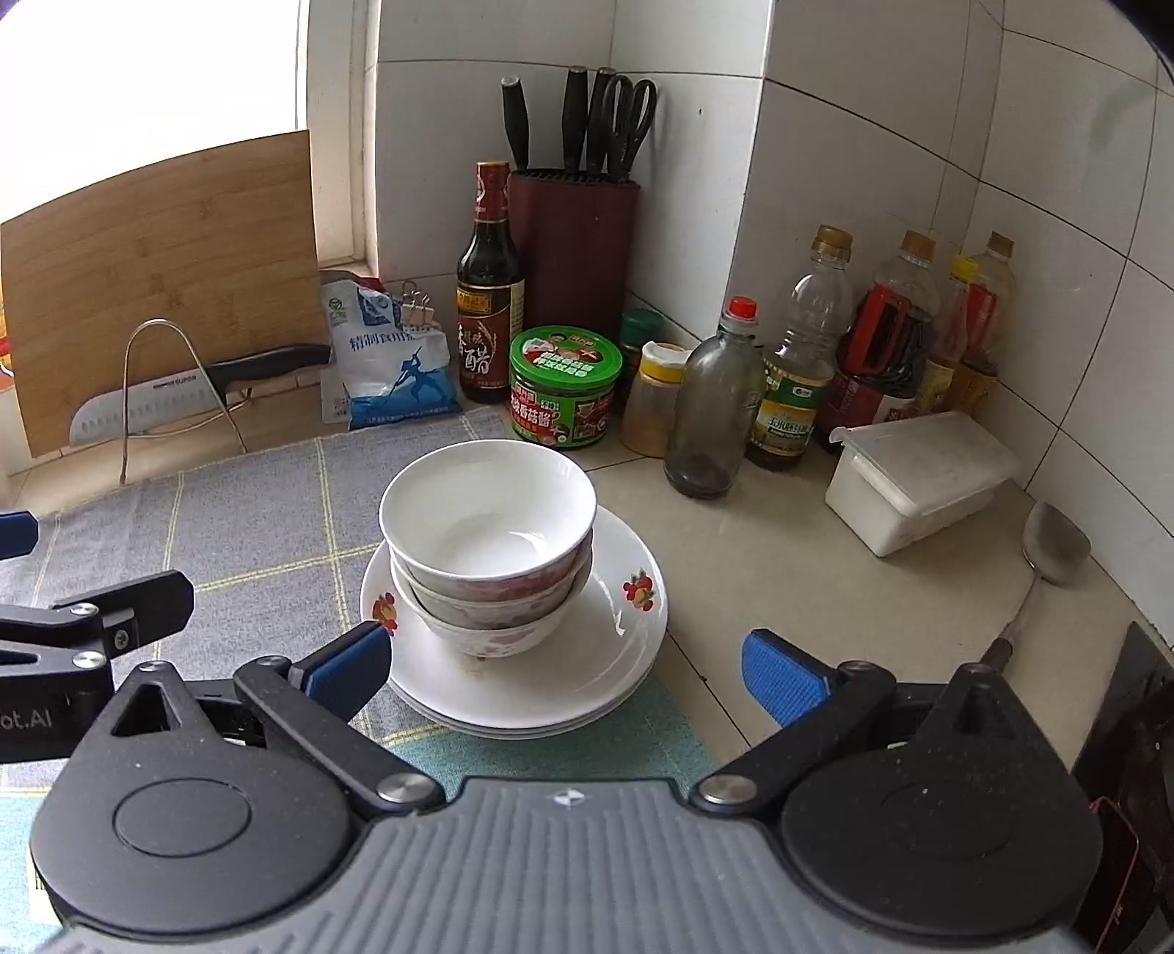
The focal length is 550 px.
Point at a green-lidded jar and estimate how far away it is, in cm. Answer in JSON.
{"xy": [564, 369], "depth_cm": 46.3}
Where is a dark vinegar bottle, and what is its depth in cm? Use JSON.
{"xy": [491, 289], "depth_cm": 47.4}
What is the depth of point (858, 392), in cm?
48.2
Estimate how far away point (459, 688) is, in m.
0.284
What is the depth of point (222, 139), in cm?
46.6
